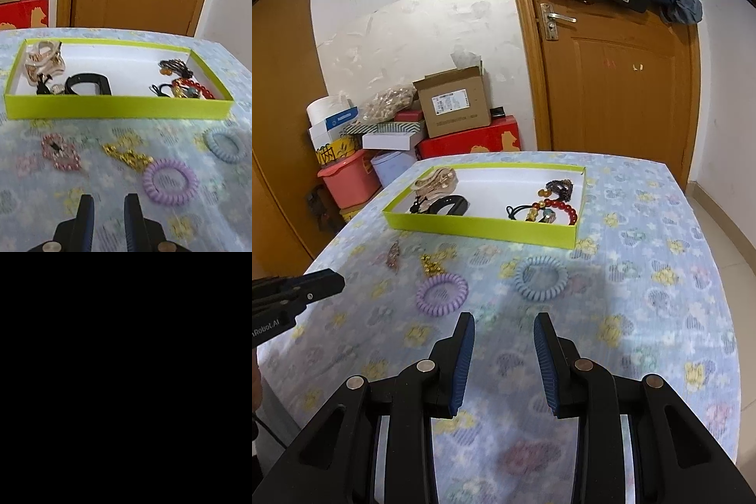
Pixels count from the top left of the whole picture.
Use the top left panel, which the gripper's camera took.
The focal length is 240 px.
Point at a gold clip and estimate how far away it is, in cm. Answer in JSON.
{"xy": [129, 156], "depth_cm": 23.2}
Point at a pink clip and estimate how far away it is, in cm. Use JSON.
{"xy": [61, 153], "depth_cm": 22.4}
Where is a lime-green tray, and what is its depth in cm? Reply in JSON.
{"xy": [117, 108], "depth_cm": 25.9}
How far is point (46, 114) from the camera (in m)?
0.250
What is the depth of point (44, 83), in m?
0.277
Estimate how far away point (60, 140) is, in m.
0.237
